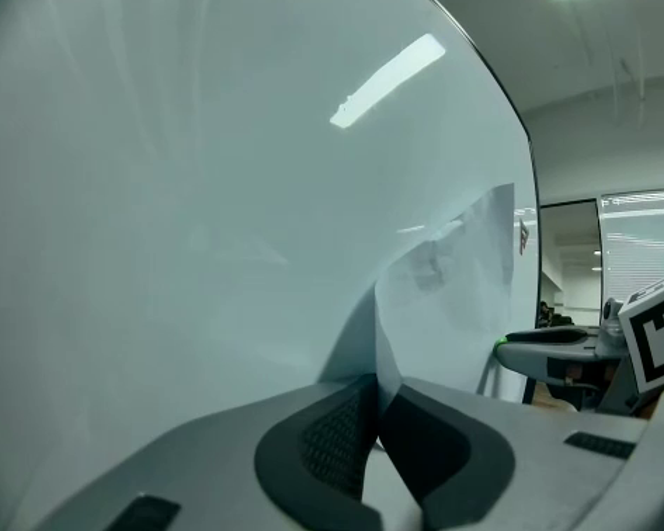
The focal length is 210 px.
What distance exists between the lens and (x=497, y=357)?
0.165 metres

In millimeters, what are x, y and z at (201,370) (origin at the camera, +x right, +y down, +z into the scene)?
(-50, 38, 71)

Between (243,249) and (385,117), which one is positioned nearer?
(243,249)

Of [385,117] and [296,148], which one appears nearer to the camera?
[296,148]

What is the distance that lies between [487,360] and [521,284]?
0.524 ft

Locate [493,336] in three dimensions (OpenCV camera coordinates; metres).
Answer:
(0.161, 0.073, 0.169)

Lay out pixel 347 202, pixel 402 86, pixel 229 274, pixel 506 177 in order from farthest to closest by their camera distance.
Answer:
pixel 506 177 > pixel 402 86 > pixel 347 202 > pixel 229 274

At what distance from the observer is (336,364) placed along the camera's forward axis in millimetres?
96

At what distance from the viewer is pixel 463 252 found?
0.471 feet

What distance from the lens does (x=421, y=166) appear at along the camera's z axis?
0.416ft

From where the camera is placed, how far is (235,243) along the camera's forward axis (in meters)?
0.079

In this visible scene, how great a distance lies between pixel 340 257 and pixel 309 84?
3.53 inches

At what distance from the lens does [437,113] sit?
140mm

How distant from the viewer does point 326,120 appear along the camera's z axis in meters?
0.095

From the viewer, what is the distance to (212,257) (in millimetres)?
75

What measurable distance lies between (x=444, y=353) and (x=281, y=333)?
12.1cm

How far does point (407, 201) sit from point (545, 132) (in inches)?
116.51

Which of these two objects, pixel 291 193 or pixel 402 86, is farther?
pixel 402 86

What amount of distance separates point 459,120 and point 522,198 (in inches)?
8.52

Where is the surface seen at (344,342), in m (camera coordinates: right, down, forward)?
(0.005, 0.037, 0.099)

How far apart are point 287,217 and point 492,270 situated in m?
0.188

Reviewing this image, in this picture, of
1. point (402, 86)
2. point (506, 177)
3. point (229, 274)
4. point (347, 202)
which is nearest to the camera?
point (229, 274)

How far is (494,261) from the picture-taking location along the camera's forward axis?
16.9 cm
